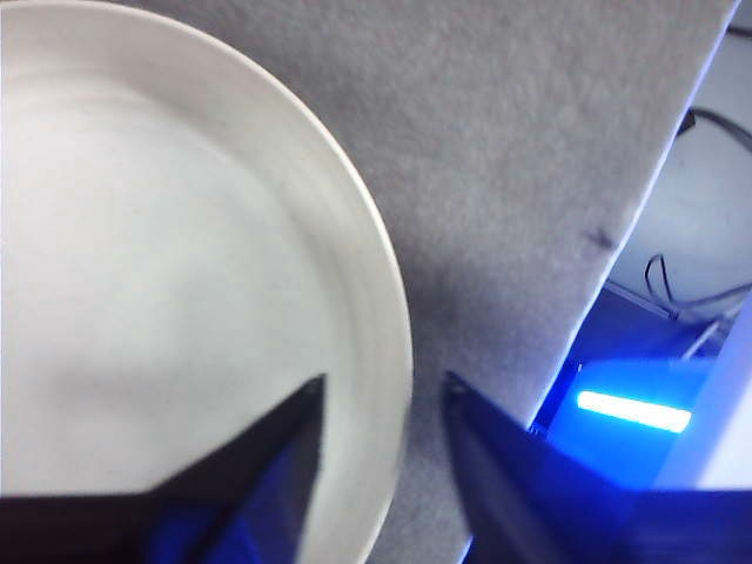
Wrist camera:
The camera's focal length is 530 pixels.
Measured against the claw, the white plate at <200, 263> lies left.
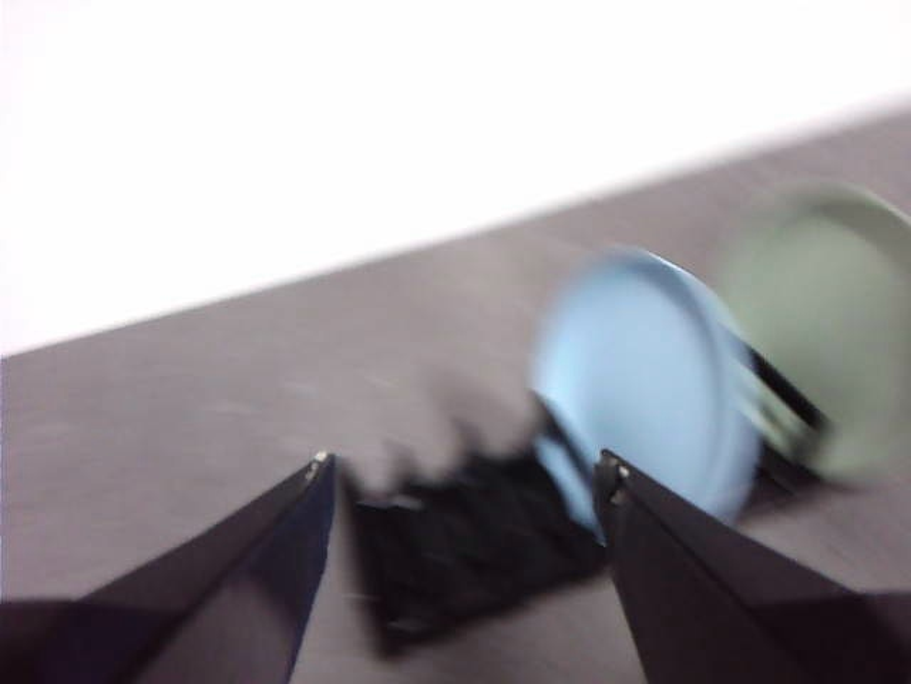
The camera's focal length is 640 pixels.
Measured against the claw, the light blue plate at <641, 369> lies right.
